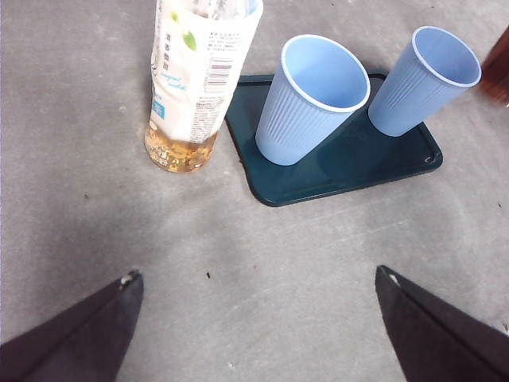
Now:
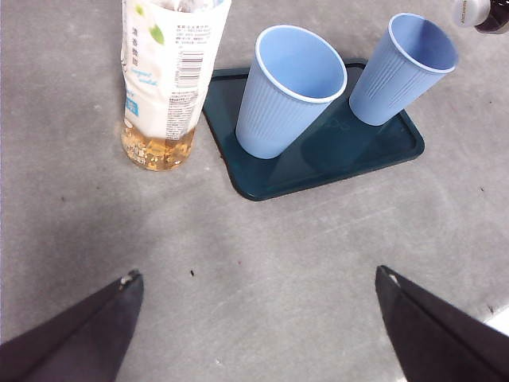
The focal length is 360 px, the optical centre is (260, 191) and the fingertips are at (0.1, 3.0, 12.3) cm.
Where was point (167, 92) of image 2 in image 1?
[194, 96]
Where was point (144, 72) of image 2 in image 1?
[174, 77]
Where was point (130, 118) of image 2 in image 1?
[156, 121]
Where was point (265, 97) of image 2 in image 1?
[287, 104]
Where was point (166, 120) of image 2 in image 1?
[191, 124]
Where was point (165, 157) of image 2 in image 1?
[186, 159]
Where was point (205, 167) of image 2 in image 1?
[224, 171]
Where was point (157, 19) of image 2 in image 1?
[190, 26]
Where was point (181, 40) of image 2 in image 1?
[213, 47]
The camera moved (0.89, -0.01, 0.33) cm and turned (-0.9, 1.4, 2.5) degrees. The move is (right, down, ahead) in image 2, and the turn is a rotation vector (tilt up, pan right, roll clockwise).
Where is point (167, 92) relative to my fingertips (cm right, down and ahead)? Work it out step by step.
In image 1: (194, 96)
Lens distortion: small
Without the rotation = (194, 96) rotated by (0.9, -1.4, -2.5) degrees = (180, 93)
Shift in x = 180 − 167 = 13 px
Pixels from centre = 180 − 260 = -80 px
Depth = (focal length × move right − pixels from centre × move ahead) ÷ shift = (360 × 0.89 − (-80) × 0.33) ÷ 13 = (320.4 − (-26.4)) ÷ 13 = 346.8 ÷ 13 = 26.7 cm
Right of the camera = (x − centre x) × depth ÷ focal length = (167 − 260) × 26.7 ÷ 360 = -6.9 cm
Down from the camera = (y − centre y) × depth ÷ focal length = (92 − 191) × 26.7 ÷ 360 = -7.3 cm
Offset = (right, down, depth) − fingertips = (-6.9, -7.3, 26.7) − (0.1, 3.0, 12.3) = (-7.0, -10.3, 14.4) cm
Would the fingertips close on that exact spot? no
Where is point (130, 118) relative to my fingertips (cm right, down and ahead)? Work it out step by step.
In image 1: (156, 121)
Lens distortion: small, but there's too little parallax to triangulate reliably
Depth by eye ≈ 30.1 cm
Right of the camera = (x − centre x) × depth ÷ focal length = (130 − 260) × 30.1 ÷ 360 = -10.9 cm
Down from the camera = (y − centre y) × depth ÷ focal length = (118 − 191) × 30.1 ÷ 360 = -6.1 cm
Offset = (right, down, depth) − fingertips = (-10.9, -6.1, 30.1) − (0.1, 3.0, 12.3) = (-11.0, -9.1, 17.8) cm
Would the fingertips close on that exact spot? no
